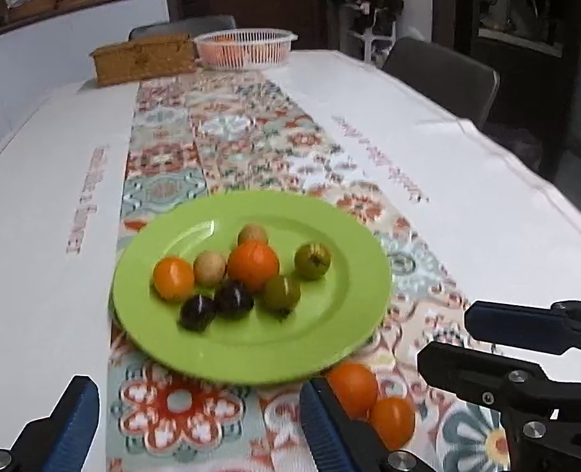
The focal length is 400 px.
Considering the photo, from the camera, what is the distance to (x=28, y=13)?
1.417 metres

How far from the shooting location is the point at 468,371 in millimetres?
125

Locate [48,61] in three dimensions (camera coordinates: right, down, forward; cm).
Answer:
(-109.7, -89.3, 152.0)

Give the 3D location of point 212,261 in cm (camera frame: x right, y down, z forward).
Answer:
(-5.8, 1.9, 29.5)

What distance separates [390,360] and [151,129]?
0.513 metres

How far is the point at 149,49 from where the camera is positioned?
2.811ft

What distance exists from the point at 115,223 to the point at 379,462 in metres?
0.373

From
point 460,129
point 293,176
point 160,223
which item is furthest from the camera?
point 460,129

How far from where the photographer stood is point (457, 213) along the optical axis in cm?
41.8

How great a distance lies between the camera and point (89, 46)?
5.126 ft

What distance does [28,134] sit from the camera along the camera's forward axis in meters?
0.639

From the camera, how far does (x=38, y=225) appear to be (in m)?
0.385

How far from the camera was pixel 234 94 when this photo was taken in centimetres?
73.6

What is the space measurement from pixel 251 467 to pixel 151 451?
2.39 inches

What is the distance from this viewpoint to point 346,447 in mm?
83

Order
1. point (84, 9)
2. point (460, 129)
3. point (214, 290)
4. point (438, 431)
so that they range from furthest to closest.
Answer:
point (84, 9)
point (460, 129)
point (214, 290)
point (438, 431)

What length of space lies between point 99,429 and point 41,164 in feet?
1.560

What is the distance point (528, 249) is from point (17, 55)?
6.759 ft

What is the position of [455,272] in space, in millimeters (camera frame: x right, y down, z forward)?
(153, 28, 340)

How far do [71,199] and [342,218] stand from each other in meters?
0.318

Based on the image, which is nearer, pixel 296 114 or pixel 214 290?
pixel 214 290

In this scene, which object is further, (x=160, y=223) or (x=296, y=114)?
(x=296, y=114)

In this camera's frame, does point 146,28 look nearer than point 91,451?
No
